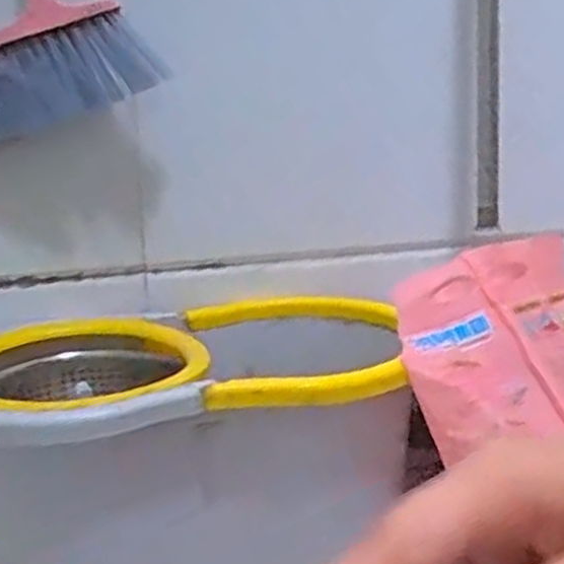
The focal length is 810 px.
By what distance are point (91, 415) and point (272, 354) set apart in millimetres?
302

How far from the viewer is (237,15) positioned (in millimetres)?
773

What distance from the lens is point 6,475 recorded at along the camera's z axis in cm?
58.0

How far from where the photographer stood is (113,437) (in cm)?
59.7

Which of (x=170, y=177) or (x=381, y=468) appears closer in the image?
(x=381, y=468)

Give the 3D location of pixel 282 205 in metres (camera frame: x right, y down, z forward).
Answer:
(0.001, -0.089, 0.944)

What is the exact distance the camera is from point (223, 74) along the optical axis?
0.793m

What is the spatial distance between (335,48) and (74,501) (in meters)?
0.520

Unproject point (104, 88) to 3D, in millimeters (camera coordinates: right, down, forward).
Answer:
(-158, -173, 729)

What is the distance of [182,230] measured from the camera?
2.923ft

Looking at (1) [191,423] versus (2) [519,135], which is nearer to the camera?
(1) [191,423]

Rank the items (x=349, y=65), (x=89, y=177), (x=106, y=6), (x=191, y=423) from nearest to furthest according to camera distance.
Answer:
(x=191, y=423) < (x=106, y=6) < (x=89, y=177) < (x=349, y=65)

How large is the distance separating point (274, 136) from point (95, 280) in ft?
0.809

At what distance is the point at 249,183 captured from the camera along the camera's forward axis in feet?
2.961

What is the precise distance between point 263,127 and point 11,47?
0.275 m

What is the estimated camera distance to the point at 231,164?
0.874 meters

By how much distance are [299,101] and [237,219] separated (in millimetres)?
151

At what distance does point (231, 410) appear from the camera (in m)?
0.642

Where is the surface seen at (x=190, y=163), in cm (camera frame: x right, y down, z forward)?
(-9.5, -12.2, 84.3)

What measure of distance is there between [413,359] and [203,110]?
0.328 meters

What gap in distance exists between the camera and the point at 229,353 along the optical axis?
0.843m

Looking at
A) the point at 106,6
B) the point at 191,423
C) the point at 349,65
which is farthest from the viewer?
the point at 349,65

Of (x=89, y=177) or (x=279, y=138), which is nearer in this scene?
(x=89, y=177)
